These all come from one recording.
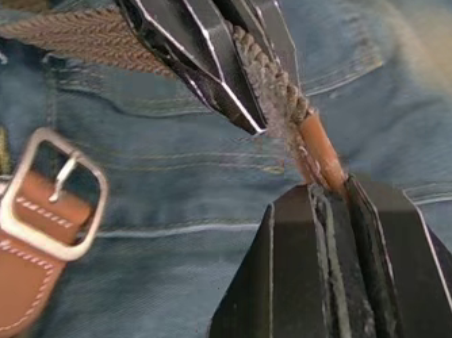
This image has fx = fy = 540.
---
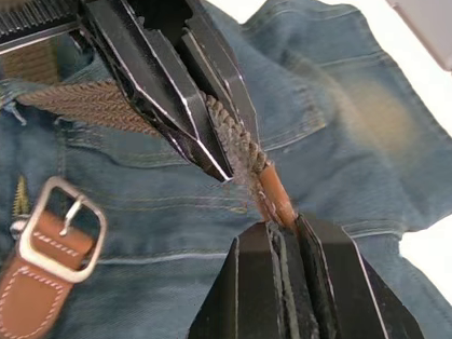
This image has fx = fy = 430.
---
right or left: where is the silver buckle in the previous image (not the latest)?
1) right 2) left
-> 2)
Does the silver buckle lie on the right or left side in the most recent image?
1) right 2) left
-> 2)
